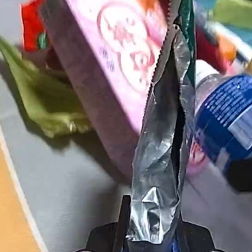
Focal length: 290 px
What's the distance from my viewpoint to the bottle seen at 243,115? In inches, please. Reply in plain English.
From the lens, the bottle seen at 243,115 is about 5.1 in away.
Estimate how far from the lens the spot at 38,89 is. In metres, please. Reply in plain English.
The spot at 38,89 lies at roughly 0.295 m from the camera.
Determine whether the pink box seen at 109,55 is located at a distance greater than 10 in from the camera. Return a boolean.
False
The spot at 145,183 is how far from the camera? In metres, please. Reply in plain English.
The z-distance from the camera to the spot at 145,183 is 0.084 m.
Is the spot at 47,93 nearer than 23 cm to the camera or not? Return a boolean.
False
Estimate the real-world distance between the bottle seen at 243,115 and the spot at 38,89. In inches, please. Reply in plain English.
The straight-line distance between the bottle seen at 243,115 and the spot at 38,89 is 8.9 in.
